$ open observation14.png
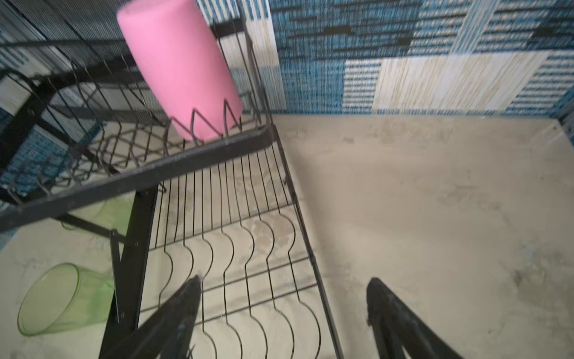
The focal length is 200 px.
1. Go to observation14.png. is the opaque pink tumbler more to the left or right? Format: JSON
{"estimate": "left"}
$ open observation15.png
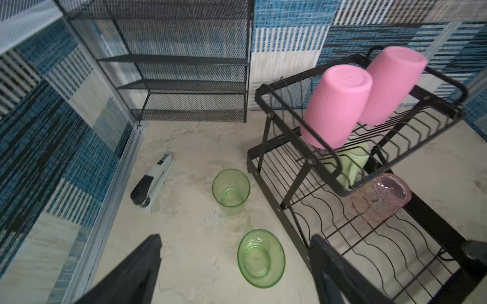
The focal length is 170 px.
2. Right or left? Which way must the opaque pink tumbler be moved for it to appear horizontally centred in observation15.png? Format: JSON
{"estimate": "left"}
